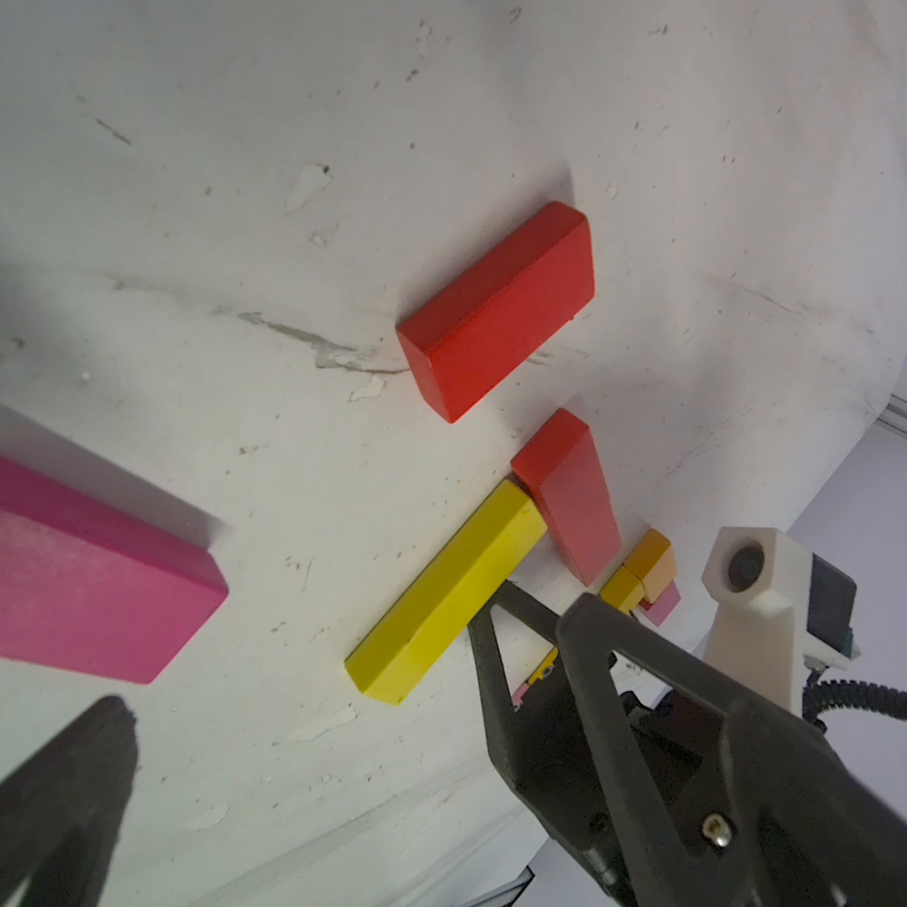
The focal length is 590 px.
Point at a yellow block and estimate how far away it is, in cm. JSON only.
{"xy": [435, 609], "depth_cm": 21.4}
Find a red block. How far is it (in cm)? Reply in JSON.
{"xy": [493, 317], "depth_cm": 15.8}
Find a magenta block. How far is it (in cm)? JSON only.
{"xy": [25, 572], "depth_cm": 10.7}
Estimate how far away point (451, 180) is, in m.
0.146
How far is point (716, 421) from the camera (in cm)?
35.9
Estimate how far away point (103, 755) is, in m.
0.085
